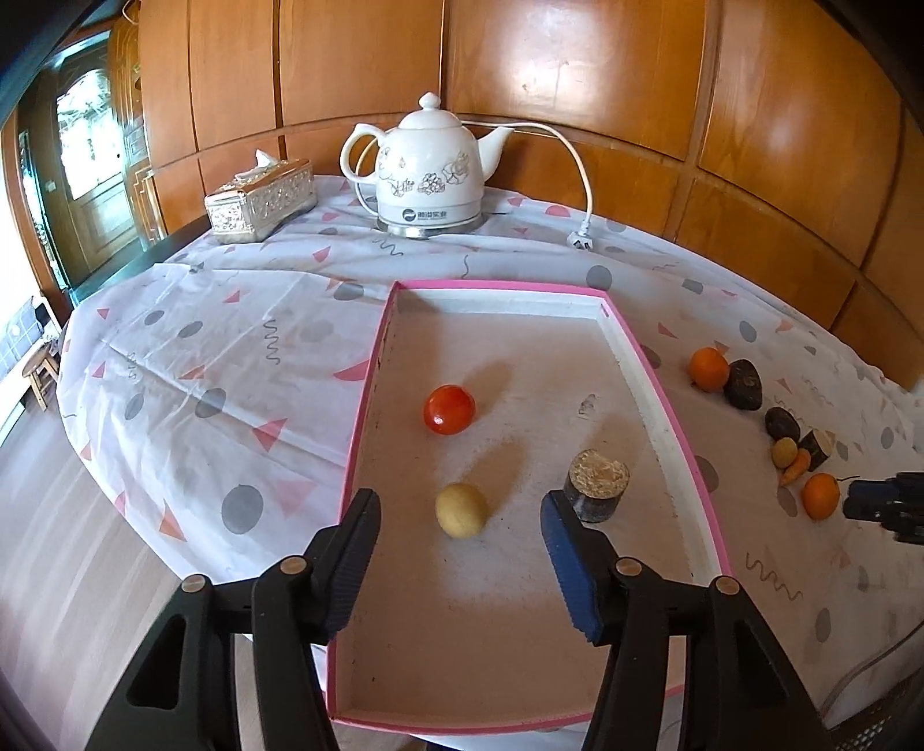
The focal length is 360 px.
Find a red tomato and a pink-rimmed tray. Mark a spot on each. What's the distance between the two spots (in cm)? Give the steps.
Red tomato: pixel (450, 405), depth ≈ 20.2 cm
Pink-rimmed tray: pixel (460, 637), depth ≈ 13.8 cm
Gap in the image plane ≈ 10.7 cm
Depth gap = 20.2 − 13.8 = 6.4 cm
Straight-line distance = √(gap in the image plane² + depth gap²) = √(10.7² + 6.4²) = 12.5 cm
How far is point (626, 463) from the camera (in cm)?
20.4
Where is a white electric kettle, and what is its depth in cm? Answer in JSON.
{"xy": [431, 173], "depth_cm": 36.3}
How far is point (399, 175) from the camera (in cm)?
37.0
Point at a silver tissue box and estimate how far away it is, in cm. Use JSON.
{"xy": [248, 207], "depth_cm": 39.9}
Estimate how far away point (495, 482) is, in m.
0.195
